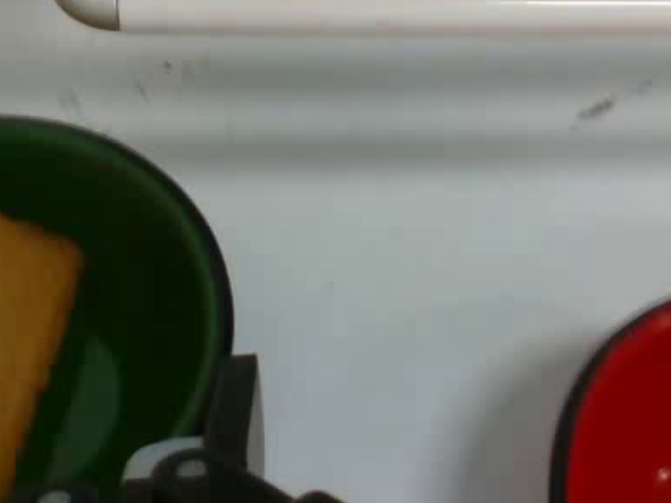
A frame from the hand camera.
* **the green bowl at 149,308 camera range:** 356 millimetres
* **red bowl position in the image:** 649,429
* **pixel 614,215 depth:** 416 millimetres
* **camera range to pixel 433,152:** 426 millimetres
